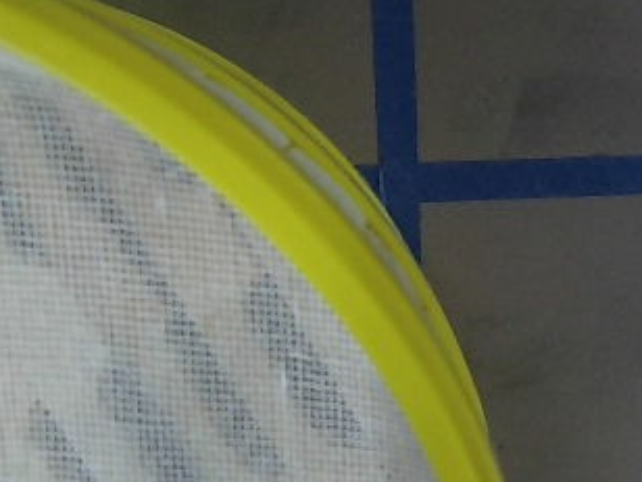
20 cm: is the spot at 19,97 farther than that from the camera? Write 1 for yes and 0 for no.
0
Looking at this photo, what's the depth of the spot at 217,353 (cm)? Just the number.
15.8
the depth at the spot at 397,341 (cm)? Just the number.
12.2
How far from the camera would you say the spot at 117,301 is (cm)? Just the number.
15.9
